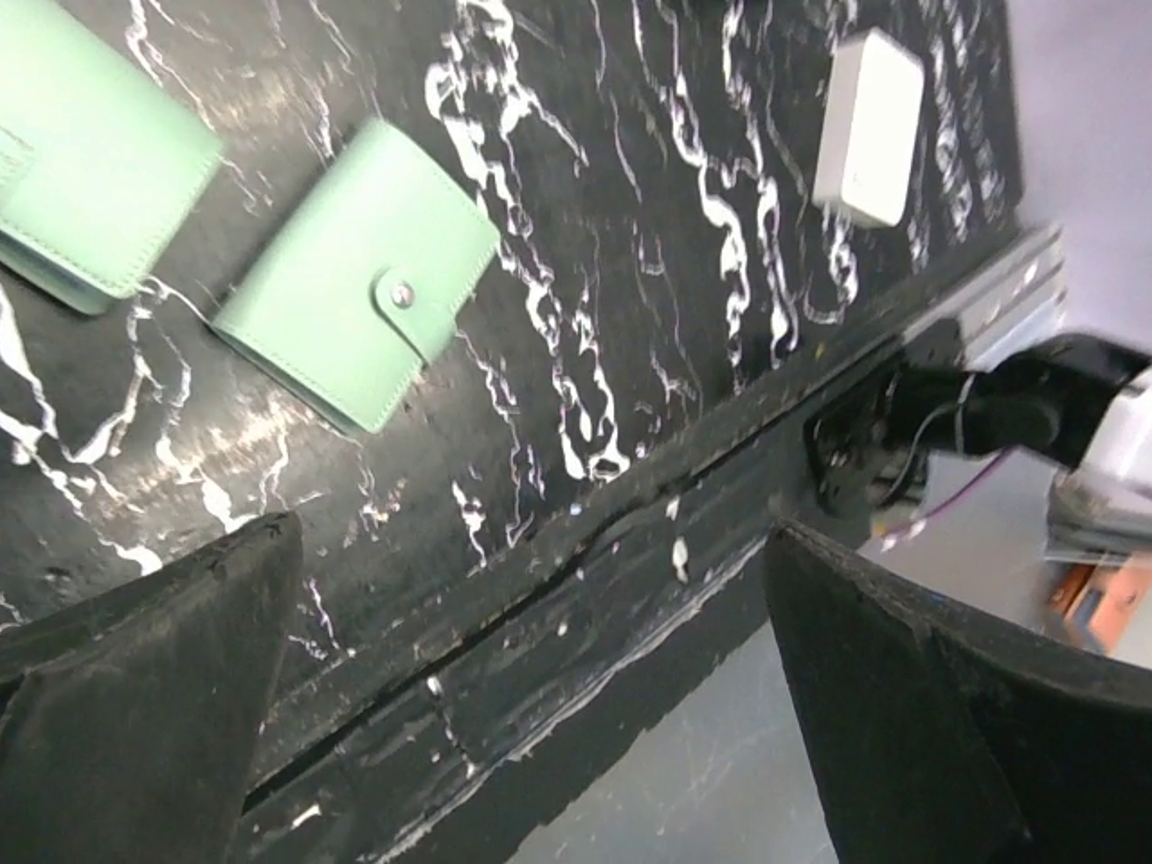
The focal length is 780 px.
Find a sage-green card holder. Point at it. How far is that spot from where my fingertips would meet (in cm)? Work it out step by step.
Where the fingertips would meet: at (529, 532), depth ≈ 14.9 cm
Sage-green card holder: at (335, 315), depth ≈ 29.8 cm
Ahead = object depth - fingertip depth = 29.8 - 14.9 = 14.9 cm
Right of the fingertips ≈ -7.7 cm
Down from the fingertips ≈ -6.5 cm
Total distance = sqrt(ahead^2 + right^2 + down^2) = sqrt(14.9^2 + (-7.7)^2 + (-6.5)^2) = 18.0 cm
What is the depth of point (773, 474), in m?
0.51
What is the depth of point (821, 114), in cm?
48.9
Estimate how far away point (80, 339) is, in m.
0.27
